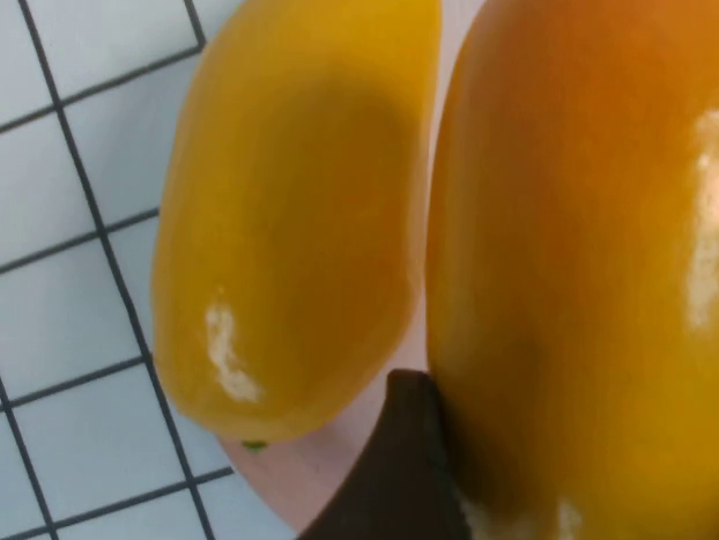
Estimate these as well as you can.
Looking at this photo, would you say the point at [293, 325] is nearer to the camera than the pink plate at [304, 485]? Answer in JSON.
=> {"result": true}
If you measured from the camera, would the point at [234, 414] or the point at [68, 520] be closer? Answer in JSON.
=> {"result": "point at [234, 414]"}
what is distance between the point at [330, 142] and the pink plate at [304, 485]
(in mm) Answer in JSON.
=> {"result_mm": 100}
